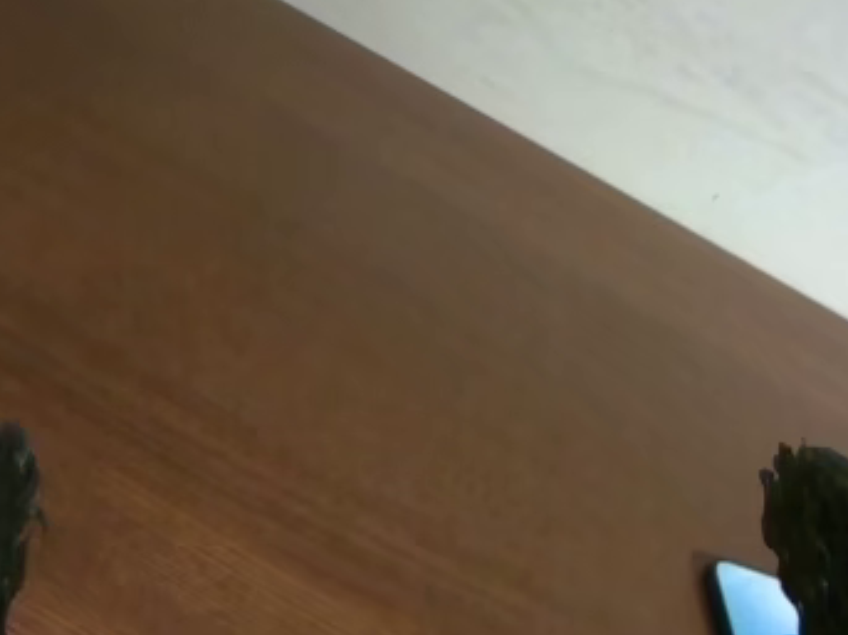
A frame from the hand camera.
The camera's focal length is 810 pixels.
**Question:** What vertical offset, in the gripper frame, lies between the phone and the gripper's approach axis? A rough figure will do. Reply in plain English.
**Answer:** In the wrist camera image, the vertical offset of the phone from the gripper's pointing line is 23 centimetres down.

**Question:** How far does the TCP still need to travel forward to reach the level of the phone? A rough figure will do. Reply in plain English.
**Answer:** The fingertips would draw level with the phone after a forward move of 16 centimetres.

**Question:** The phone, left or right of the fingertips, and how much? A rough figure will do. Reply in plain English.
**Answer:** The horizontal offset in the image from the tool tip to the phone is 14 centimetres to the right.

